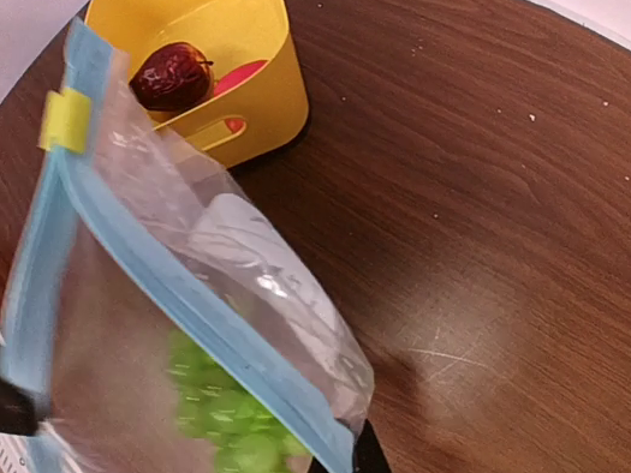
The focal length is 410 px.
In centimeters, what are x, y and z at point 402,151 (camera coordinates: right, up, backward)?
(7.6, 7.4, -34.8)

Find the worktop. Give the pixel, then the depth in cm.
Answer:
(507, 222), 30.5 cm

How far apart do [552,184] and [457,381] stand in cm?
18.2

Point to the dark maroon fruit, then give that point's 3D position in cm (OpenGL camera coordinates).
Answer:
(172, 75), at (-14.5, 15.9, -36.9)

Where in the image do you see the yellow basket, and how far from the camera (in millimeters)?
[257, 41], 431 millimeters

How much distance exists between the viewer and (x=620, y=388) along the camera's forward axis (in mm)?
239

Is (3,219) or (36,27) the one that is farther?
(36,27)

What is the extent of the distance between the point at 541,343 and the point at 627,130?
22.3 centimetres

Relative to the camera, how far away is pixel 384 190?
0.34m

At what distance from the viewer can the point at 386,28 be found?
40.0 centimetres

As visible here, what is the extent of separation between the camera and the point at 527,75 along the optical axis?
1.120 feet

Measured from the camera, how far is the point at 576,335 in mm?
263

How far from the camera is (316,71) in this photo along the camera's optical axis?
15.79 inches

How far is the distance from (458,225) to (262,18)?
337mm

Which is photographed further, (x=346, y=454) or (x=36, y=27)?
(x=36, y=27)

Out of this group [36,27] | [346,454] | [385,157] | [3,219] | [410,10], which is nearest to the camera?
[346,454]

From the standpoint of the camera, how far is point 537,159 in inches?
12.35

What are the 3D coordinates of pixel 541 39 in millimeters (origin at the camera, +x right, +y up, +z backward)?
(238, 209, -350)

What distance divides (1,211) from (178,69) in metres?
0.36

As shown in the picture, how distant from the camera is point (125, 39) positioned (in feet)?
1.41
